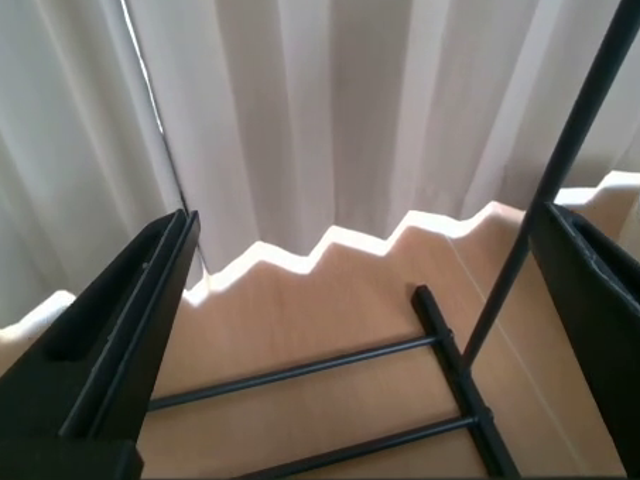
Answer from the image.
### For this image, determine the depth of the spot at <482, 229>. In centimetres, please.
I'd estimate 112.8 cm.

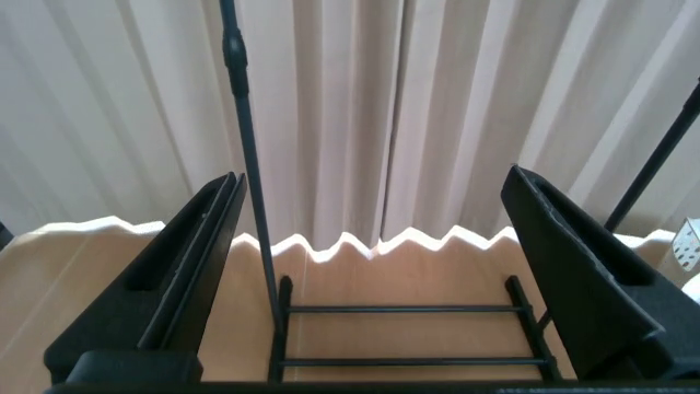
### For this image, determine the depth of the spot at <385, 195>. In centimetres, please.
I'd estimate 113.6 cm.

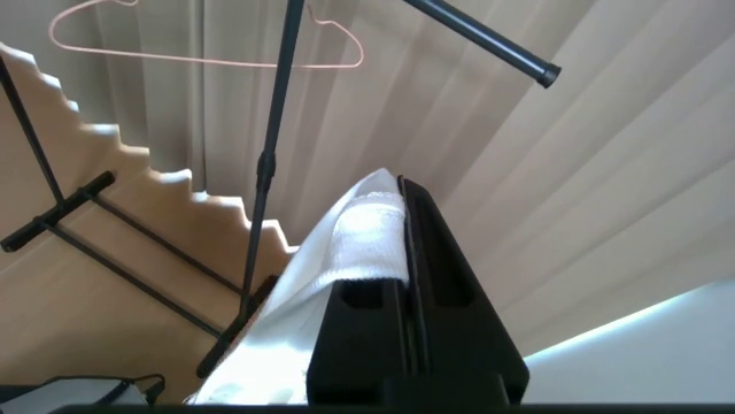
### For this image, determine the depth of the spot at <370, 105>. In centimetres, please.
I'd estimate 98.4 cm.

